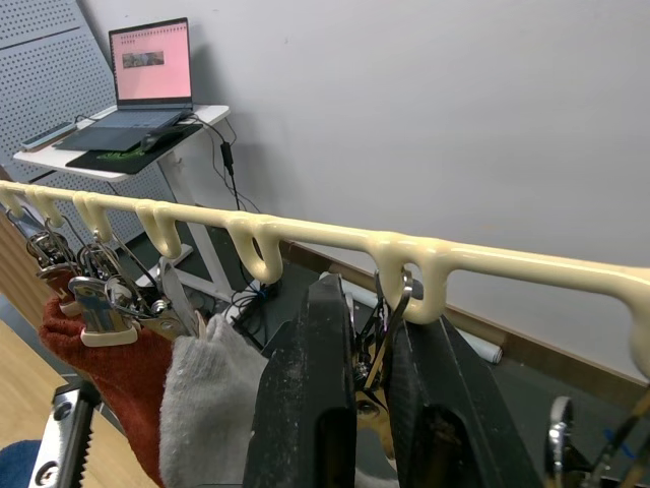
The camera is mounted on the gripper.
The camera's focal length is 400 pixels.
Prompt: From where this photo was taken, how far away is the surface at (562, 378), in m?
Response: 0.922

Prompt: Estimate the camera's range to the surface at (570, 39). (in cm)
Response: 58.6

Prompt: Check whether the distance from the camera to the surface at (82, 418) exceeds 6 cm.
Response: Yes

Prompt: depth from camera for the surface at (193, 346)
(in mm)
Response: 91

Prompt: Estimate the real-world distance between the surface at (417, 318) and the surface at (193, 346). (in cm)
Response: 5.2

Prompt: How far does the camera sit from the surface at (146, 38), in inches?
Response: 43.1

